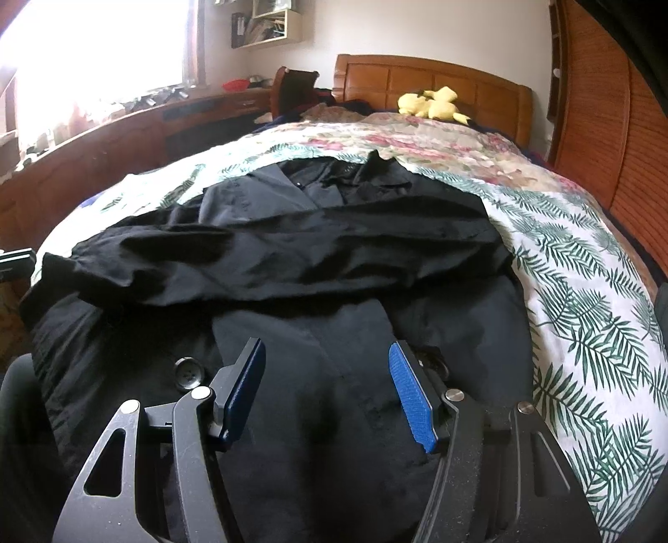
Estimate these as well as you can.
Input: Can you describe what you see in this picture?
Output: A black garment is spread out on a bed with leaf-patterned bedding in a bedroom, with a soft toy by the wooden headboard and my gripper's jaws in the foreground.
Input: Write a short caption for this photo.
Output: A black garment lies on a bed in front of a gripper.
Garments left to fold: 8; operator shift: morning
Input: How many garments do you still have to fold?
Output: I have 8 garments left to fold.
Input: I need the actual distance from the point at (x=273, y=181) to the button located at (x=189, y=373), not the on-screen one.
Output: 33.0 centimetres
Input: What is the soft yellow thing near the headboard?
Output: A plush toy
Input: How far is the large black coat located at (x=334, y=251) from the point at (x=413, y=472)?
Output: 17.5 centimetres
